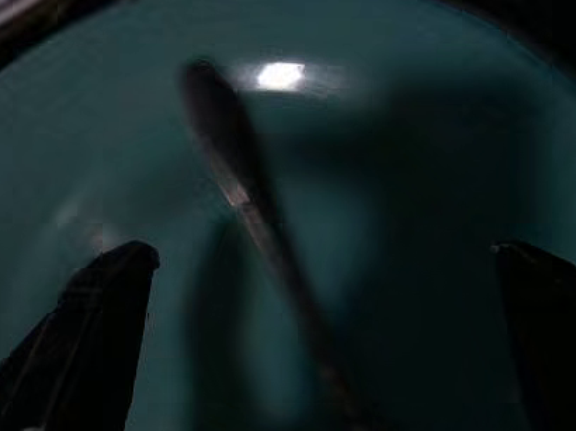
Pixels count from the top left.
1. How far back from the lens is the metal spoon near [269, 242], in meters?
I'd estimate 0.154 m.
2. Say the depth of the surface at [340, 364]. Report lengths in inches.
It's 5.4 in away.
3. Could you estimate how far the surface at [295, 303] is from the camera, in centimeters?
The surface at [295, 303] sits about 14.5 cm away.
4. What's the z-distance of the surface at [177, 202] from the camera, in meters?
It's about 0.159 m away.
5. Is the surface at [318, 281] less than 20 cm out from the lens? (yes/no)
Yes.
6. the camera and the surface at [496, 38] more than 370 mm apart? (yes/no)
No.
